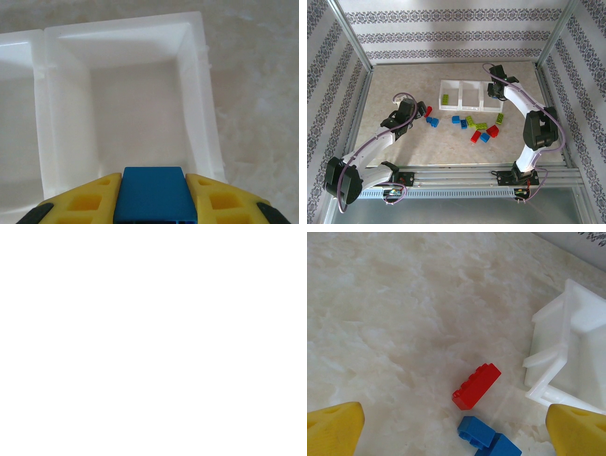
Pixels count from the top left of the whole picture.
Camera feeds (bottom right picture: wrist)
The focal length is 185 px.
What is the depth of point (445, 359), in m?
0.254
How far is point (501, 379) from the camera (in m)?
0.269
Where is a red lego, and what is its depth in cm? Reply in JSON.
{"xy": [476, 386], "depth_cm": 22.0}
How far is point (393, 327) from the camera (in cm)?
24.9
